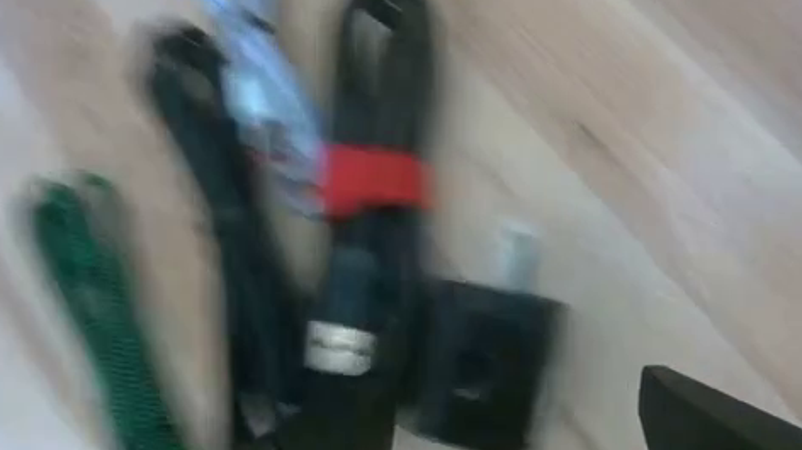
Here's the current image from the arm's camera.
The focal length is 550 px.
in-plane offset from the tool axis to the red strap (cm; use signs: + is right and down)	(-3.6, -3.2)
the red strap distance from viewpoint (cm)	14.7
